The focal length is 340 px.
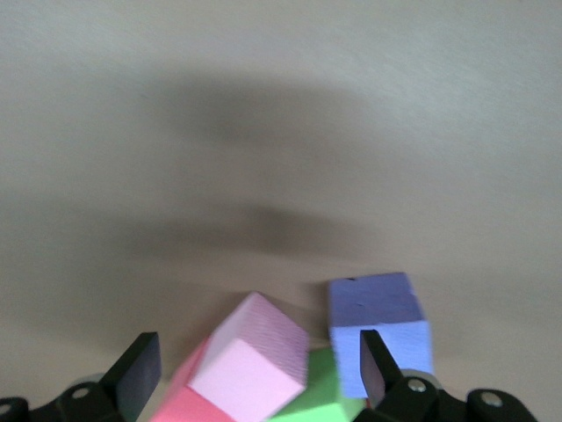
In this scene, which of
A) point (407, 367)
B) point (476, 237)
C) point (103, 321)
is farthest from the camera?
point (103, 321)

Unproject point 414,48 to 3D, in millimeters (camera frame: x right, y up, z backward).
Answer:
(82, 101, -209)

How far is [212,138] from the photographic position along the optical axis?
9.55 inches

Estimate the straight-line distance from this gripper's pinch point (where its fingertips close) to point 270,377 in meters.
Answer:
0.092

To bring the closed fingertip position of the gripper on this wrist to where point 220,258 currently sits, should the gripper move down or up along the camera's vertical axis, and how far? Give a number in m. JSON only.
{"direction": "up", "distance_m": 0.023}

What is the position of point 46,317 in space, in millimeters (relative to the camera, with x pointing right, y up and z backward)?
(-223, -99, -317)

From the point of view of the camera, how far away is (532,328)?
10.19 inches

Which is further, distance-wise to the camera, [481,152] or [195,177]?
[195,177]

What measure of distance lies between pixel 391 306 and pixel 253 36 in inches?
7.84

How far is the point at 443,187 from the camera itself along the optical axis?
234 mm

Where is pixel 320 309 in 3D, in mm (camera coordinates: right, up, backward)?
(30, -80, -279)

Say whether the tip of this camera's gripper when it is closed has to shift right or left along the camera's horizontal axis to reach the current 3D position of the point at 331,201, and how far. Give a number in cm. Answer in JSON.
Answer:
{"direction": "right", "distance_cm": 4.6}

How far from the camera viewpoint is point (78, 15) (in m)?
0.227

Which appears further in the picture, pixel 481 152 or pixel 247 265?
pixel 247 265

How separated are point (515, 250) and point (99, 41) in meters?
0.326

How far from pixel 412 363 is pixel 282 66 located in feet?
0.694

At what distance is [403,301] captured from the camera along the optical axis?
0.752 feet

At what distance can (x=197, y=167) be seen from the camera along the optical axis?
251 millimetres

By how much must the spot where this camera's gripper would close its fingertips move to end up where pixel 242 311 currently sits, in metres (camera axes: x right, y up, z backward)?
(-0.021, -0.018, -0.104)

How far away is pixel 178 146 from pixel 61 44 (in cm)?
10.5

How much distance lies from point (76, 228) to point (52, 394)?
0.657 ft

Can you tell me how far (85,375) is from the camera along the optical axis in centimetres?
33.5

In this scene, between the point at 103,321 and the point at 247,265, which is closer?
the point at 247,265

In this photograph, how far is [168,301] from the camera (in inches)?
11.54

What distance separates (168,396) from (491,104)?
1.038 ft

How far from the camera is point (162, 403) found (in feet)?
0.881

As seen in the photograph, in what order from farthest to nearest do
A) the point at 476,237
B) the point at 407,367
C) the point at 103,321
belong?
the point at 103,321 → the point at 476,237 → the point at 407,367
